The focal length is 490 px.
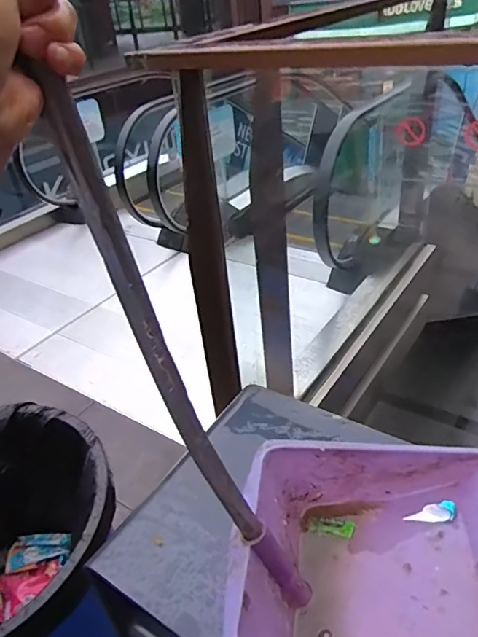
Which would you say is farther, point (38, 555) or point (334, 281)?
point (334, 281)

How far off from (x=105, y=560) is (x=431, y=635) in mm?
357

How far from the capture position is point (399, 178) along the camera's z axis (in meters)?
2.55

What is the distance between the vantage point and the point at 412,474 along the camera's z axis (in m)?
0.53

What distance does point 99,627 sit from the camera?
1.16m

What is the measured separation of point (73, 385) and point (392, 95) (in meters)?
2.06

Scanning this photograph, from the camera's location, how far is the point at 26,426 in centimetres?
107.3

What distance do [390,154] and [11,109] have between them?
2.49m

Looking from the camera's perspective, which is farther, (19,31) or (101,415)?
(101,415)

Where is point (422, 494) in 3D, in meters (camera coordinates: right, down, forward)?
(0.197, 0.189, 0.530)

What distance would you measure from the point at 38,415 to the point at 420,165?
2271 mm

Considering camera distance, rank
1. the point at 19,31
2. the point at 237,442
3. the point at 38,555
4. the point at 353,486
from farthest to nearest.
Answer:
1. the point at 38,555
2. the point at 237,442
3. the point at 353,486
4. the point at 19,31

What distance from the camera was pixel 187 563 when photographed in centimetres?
56.5

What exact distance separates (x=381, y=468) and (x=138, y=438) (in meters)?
1.48

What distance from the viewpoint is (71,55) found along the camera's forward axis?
9.52 inches

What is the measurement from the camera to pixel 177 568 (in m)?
0.56

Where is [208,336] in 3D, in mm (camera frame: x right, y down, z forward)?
(-69, 41, 1133)

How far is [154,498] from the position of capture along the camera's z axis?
2.124 feet

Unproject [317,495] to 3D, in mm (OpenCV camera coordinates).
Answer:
(87, 198, 552)

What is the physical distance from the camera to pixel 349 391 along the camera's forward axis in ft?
6.88

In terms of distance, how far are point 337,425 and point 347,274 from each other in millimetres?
1907

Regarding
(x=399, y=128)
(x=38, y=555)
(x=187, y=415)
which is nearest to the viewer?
(x=187, y=415)
